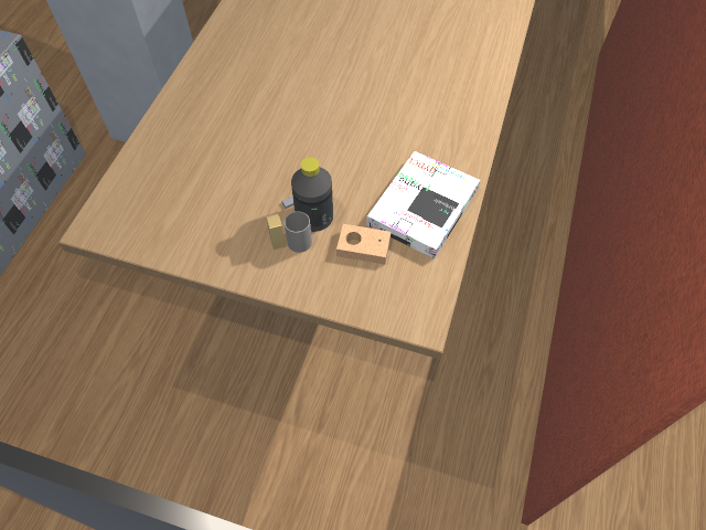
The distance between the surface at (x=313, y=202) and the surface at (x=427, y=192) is 0.22 m.
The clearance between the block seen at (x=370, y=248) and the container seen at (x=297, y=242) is 0.05 m.
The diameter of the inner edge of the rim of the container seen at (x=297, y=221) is 0.04 m.
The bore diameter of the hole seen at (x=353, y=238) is 0.03 m.
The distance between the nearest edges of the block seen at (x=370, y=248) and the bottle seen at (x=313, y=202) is 0.03 m.
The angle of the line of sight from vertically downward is 31°.
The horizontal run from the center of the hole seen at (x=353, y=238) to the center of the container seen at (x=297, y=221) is 0.10 m.
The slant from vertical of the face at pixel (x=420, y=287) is 90°.
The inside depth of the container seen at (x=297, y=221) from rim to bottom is 0.06 m.
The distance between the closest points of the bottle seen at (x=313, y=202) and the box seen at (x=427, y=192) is 0.06 m.
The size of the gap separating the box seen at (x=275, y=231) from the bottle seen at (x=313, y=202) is 0.04 m.
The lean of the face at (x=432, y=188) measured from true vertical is 90°.
